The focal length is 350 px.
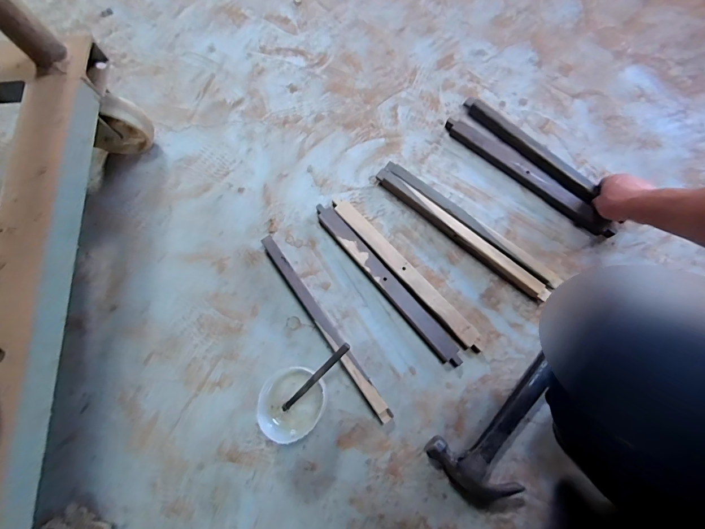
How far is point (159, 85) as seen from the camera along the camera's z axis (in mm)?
730

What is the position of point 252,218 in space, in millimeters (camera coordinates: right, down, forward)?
(-186, -86, 643)

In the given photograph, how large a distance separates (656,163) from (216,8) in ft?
3.21

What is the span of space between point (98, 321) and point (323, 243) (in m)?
0.40

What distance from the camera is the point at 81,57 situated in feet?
1.67

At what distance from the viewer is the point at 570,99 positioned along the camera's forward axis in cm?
70.4

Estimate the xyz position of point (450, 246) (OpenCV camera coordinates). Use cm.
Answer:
(17.6, -3.2, 62.0)

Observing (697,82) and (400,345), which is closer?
(400,345)

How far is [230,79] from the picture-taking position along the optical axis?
72.7 centimetres

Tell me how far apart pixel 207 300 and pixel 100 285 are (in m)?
0.19

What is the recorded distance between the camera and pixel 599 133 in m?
0.68

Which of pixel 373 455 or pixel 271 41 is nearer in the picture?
pixel 373 455

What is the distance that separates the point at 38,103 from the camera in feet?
1.55

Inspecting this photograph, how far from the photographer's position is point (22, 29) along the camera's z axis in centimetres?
44.7

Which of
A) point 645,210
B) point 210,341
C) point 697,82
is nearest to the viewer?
point 645,210

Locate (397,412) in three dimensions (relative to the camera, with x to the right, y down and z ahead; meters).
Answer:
(0.071, 0.235, 0.548)

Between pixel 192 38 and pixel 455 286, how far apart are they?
774 mm

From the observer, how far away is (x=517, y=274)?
1.891ft

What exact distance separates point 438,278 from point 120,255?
1.856 feet

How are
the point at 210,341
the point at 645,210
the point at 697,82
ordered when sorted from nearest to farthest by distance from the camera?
the point at 645,210, the point at 210,341, the point at 697,82

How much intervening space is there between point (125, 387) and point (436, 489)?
0.51 m

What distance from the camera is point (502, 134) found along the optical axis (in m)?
0.66
